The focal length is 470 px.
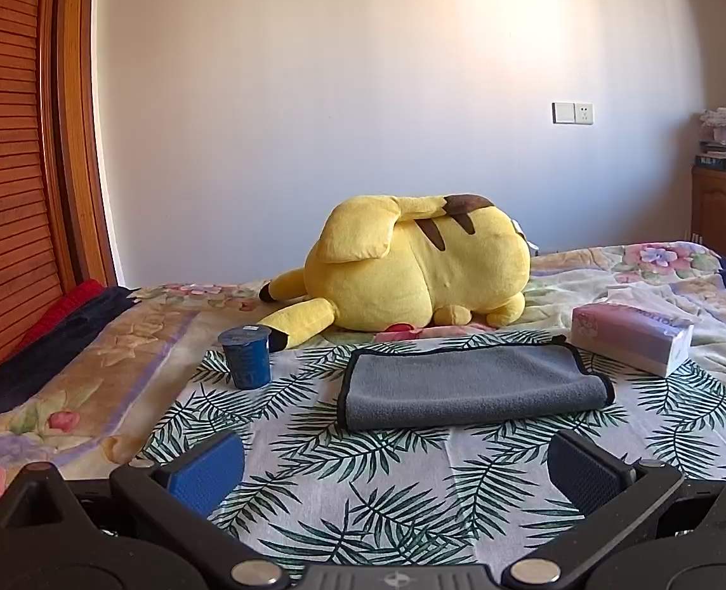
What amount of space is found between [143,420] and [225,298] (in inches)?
18.08

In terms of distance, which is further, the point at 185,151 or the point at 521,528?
the point at 185,151

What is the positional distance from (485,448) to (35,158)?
0.889 m

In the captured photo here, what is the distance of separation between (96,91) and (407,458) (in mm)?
1893

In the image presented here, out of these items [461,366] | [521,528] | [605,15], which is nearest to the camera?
[521,528]

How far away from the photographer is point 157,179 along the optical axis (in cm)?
168.9

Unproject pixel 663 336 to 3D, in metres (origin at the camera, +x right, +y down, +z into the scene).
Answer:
(0.346, 0.044, 0.466)

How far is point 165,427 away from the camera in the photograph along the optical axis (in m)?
0.470

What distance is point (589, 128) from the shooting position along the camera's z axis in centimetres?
156.8

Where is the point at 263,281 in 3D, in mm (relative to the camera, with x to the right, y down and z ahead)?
(-225, -30, 1050)

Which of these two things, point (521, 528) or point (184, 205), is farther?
point (184, 205)

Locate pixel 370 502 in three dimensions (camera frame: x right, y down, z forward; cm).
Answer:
(0.4, 16.2, 34.6)

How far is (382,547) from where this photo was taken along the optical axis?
0.971 ft

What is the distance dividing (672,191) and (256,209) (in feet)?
5.437

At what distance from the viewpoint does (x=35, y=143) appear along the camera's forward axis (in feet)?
2.303

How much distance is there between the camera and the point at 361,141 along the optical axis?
163.6cm

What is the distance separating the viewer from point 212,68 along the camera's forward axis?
156.4cm

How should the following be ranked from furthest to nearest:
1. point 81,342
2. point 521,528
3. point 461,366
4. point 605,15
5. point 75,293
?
point 605,15 > point 75,293 > point 81,342 > point 461,366 > point 521,528

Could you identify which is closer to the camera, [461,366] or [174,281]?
[461,366]

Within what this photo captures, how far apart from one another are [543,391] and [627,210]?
1544 mm

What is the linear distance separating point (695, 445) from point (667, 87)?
1.759 meters

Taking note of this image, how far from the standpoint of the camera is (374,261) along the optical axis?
0.713m

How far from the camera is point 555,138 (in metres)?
1.591
